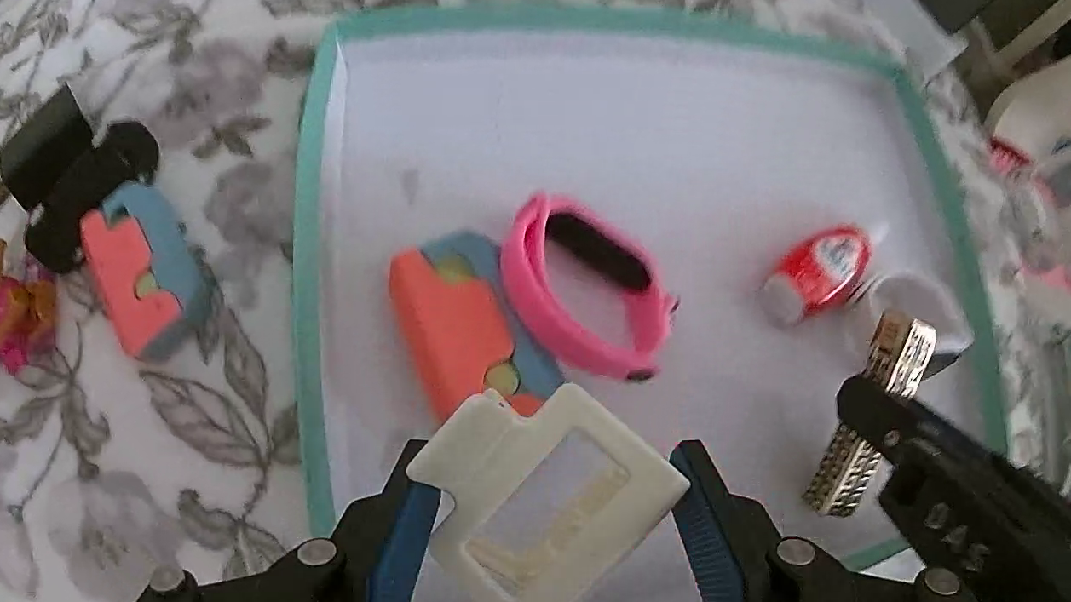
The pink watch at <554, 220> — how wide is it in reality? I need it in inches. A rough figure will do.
2 inches.
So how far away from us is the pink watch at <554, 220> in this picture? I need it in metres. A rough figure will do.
0.17 metres.
